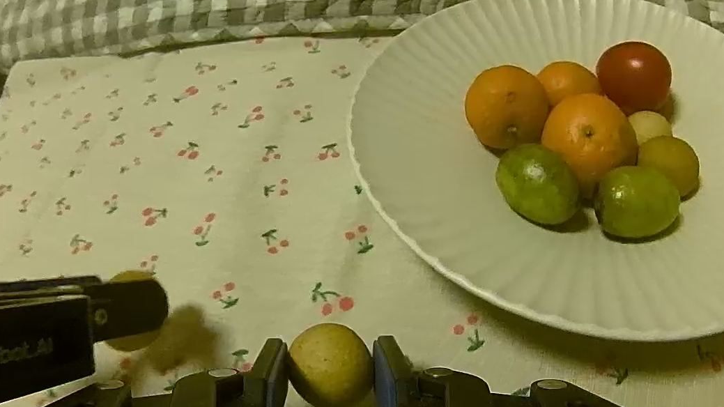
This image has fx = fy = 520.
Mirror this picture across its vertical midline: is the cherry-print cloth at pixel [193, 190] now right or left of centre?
right

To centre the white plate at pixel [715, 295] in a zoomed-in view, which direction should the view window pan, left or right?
right

